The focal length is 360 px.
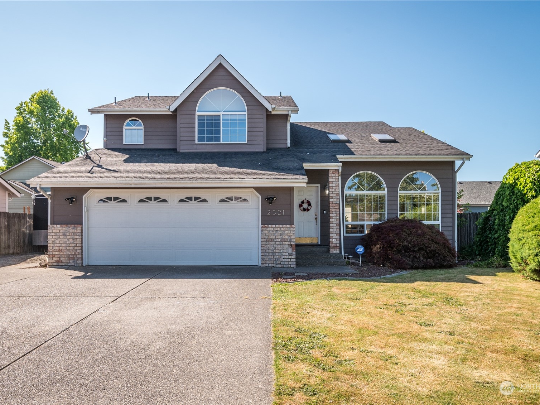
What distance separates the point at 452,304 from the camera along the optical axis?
6474 millimetres

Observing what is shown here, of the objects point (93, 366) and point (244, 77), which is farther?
point (244, 77)

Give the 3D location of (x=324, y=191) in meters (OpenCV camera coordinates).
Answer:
(2.00, -0.41, 13.14)

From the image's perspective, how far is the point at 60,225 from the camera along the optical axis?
1113 centimetres

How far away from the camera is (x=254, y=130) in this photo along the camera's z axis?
1290 centimetres

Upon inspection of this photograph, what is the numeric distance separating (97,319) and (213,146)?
27.6 ft

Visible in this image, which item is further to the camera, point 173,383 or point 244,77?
point 244,77

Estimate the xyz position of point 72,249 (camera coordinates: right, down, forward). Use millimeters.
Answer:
(-6167, 1471, 11130)

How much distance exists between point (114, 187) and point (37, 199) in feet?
24.8

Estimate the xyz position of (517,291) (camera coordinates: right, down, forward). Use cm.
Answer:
(528, 190, 770)

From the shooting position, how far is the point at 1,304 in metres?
6.40

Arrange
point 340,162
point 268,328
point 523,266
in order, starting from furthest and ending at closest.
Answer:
point 340,162 → point 523,266 → point 268,328

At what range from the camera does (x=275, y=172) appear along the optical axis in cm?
1091

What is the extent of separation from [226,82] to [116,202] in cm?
557

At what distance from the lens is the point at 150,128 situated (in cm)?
1363

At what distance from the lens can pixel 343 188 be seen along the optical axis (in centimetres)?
1296

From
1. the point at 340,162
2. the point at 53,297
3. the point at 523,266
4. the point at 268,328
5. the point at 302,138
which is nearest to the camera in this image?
the point at 268,328

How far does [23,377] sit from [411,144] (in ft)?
43.7

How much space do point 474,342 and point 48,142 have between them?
41344 millimetres

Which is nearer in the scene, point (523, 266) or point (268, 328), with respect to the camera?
point (268, 328)

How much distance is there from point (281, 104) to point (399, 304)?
9508 mm

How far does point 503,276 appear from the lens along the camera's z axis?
9.58m

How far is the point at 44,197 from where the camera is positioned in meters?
17.1
